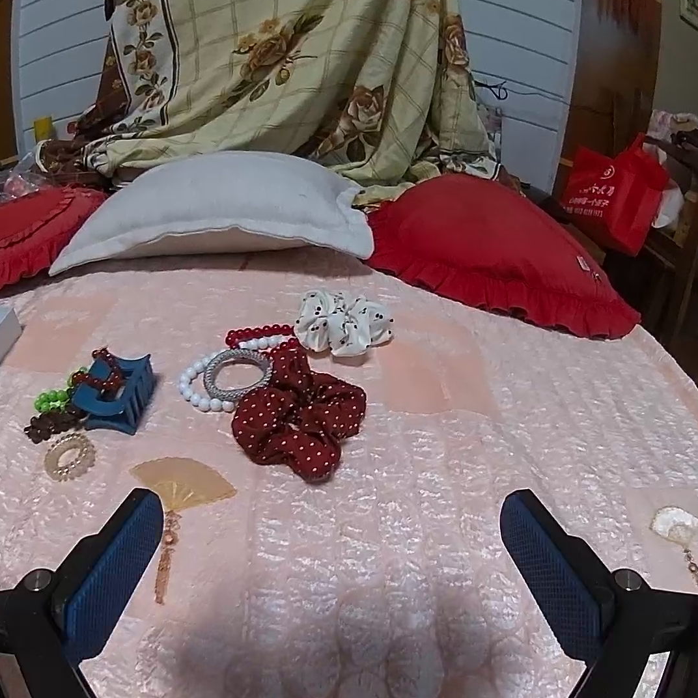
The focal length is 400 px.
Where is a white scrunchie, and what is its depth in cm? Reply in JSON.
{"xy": [345, 321], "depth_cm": 33.9}
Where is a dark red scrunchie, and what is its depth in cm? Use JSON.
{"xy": [299, 416], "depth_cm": 27.1}
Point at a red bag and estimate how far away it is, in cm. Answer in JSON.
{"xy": [618, 191], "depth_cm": 76.5}
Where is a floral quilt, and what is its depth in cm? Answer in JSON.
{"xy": [296, 48], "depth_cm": 71.1}
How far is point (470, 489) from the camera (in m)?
0.26
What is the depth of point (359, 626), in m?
0.19
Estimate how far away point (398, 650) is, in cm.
17.5
